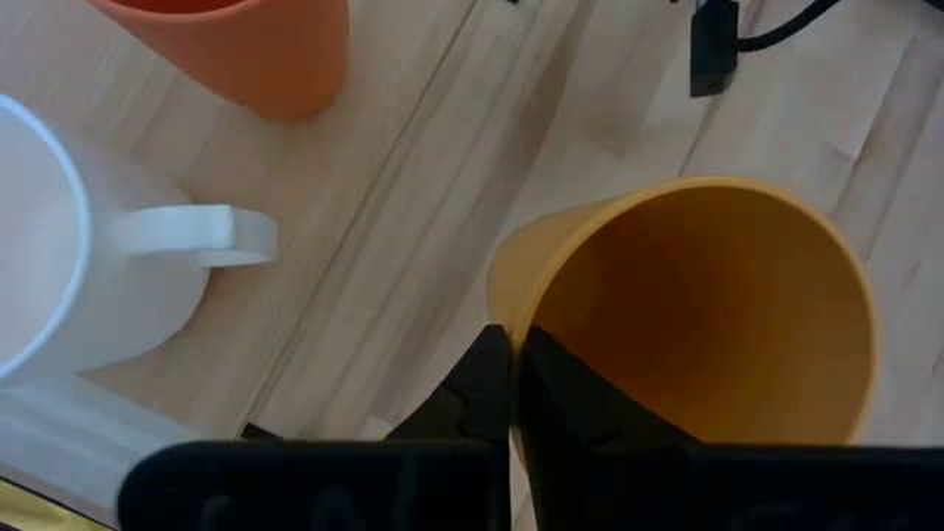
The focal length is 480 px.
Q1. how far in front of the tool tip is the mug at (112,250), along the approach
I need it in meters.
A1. I'd say 0.025m.

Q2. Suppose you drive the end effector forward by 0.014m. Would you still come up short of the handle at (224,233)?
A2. yep

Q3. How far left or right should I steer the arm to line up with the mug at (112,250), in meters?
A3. 0.108m left, roughly.

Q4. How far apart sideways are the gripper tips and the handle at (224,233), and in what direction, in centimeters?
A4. That's 8.1cm left.

